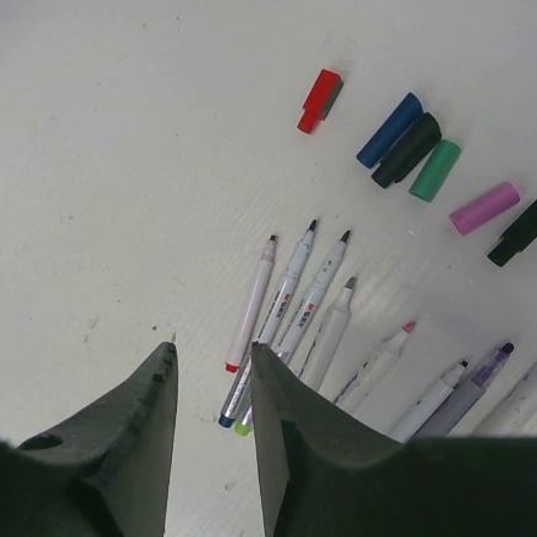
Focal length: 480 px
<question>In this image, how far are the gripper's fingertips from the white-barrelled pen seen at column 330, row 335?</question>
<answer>Close to 13.0 cm.</answer>
